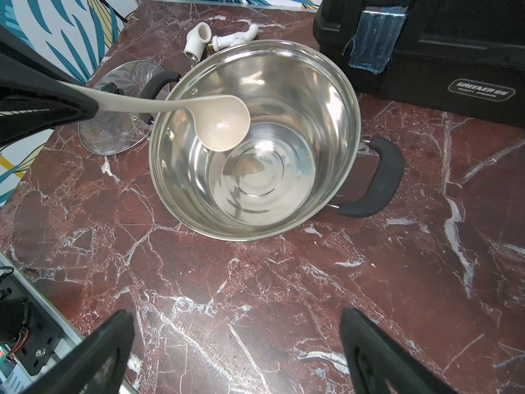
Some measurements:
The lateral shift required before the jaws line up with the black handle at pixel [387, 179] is 14 centimeters to the right.
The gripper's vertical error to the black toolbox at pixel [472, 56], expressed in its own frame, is 10 centimeters up.
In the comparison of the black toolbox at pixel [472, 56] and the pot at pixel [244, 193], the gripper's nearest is the pot.
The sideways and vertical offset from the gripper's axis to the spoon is 2 centimeters to the left and 4 centimeters up.
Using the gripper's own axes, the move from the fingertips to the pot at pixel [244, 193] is 2 centimeters to the right, 8 centimeters down and 27 centimeters forward.
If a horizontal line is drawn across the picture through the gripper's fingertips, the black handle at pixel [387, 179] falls above it.
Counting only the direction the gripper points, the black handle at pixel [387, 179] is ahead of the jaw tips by 13 centimeters.
